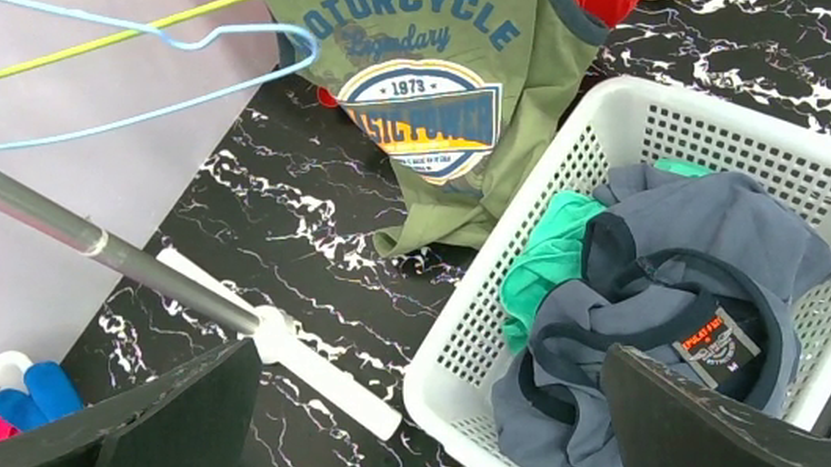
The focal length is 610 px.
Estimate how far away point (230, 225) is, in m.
0.746
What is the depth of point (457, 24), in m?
0.530
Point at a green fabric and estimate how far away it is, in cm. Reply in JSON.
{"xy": [451, 55], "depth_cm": 55.4}
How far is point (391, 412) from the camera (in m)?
0.583
